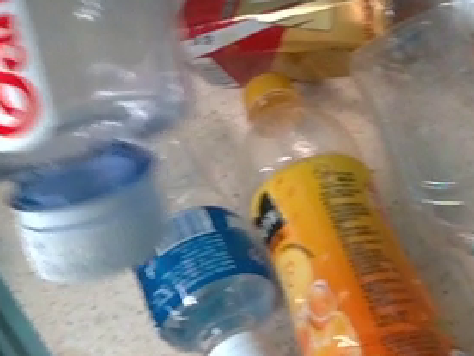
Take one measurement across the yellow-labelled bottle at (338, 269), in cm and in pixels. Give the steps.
Real size ≈ 5.3 cm
Edge pixels: (285, 291), (400, 245)
Apparent size = √((400 - 285)² + (291 - 245)²) = 124 px
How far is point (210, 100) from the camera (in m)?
0.457
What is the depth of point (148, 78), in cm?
12.9
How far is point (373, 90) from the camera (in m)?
0.323
